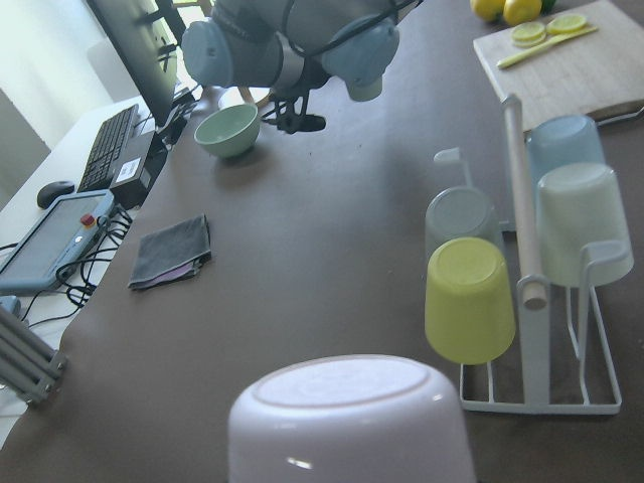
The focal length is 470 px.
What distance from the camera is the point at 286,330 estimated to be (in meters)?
0.549

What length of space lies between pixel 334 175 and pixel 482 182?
216mm

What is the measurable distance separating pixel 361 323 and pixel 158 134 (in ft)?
2.361

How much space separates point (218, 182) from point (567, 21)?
60.1cm

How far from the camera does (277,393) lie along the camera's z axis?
0.097 m

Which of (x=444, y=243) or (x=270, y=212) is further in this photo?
(x=270, y=212)

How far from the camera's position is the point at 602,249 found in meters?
0.325

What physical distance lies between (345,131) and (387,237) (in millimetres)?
251

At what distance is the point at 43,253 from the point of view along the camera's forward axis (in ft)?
3.068

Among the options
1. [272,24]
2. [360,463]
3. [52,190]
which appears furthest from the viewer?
[52,190]

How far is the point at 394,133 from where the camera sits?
713mm

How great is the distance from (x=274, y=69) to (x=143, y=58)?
1.569ft

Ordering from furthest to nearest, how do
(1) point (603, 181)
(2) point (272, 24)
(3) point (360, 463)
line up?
(2) point (272, 24) → (1) point (603, 181) → (3) point (360, 463)

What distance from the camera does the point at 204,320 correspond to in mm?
603

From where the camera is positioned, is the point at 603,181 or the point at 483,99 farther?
the point at 483,99

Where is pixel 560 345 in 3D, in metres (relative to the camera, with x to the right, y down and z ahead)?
(0.216, 0.092, 0.424)

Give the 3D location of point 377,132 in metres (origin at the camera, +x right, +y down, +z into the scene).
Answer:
(0.086, -0.175, 0.731)

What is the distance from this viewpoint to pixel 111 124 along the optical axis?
1231mm

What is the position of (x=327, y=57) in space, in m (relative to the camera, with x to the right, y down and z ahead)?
(0.006, -0.221, 0.554)

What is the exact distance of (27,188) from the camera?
47.10 inches

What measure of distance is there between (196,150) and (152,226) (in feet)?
0.626

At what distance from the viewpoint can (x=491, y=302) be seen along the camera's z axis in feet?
1.118

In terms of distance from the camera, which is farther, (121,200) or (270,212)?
(121,200)
